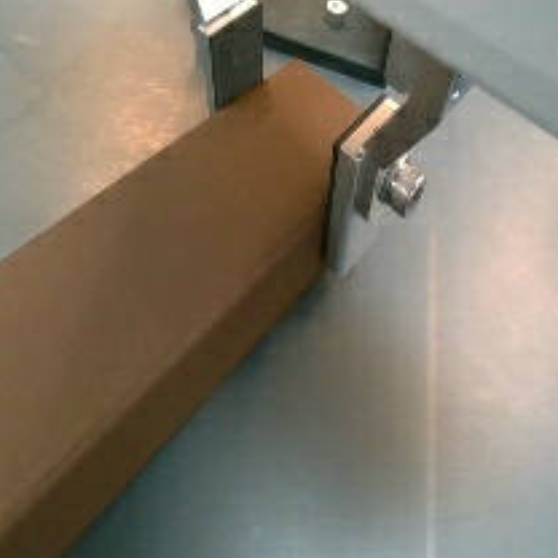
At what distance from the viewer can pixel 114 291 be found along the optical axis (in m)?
0.11

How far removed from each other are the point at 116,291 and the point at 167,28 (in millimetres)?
130

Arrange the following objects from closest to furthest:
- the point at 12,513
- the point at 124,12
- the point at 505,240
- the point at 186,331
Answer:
1. the point at 12,513
2. the point at 186,331
3. the point at 505,240
4. the point at 124,12

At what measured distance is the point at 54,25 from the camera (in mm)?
188

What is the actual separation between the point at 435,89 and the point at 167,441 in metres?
0.10

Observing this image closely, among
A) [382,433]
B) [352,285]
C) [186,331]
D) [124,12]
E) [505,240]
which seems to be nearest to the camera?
[186,331]

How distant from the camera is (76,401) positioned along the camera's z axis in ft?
0.32

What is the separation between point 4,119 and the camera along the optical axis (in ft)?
0.52

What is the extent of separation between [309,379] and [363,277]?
0.125 ft

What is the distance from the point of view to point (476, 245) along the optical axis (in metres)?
0.17

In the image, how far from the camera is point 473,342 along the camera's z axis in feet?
0.49

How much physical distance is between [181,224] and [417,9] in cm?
7.9

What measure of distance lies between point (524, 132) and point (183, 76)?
16.6cm

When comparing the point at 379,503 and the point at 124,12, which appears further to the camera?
the point at 124,12

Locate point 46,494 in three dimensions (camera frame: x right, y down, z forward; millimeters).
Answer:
(-50, 35, 89)

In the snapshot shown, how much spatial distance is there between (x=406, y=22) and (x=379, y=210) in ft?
0.21

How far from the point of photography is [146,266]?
4.53 inches

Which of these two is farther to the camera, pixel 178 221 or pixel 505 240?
pixel 505 240

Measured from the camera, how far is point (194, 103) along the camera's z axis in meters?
0.18

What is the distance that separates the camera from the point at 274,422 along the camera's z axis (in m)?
0.12

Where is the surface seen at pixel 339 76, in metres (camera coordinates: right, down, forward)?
(0.029, -0.074, 0.203)

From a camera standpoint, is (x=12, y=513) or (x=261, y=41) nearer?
(x=12, y=513)

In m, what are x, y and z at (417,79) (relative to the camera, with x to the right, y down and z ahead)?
(0.033, -0.036, 0.101)
